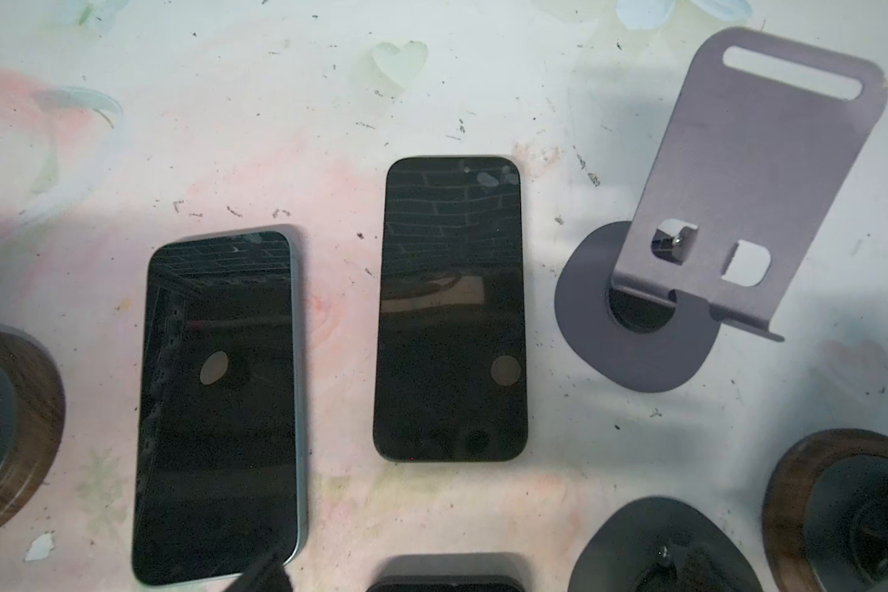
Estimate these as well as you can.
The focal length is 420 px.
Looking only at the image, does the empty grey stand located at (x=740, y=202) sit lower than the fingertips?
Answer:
no
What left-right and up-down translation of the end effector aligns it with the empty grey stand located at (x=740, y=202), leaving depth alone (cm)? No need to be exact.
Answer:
right by 9 cm and up by 6 cm
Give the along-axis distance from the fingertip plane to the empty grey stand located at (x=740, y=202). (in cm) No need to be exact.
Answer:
roughly 8 cm
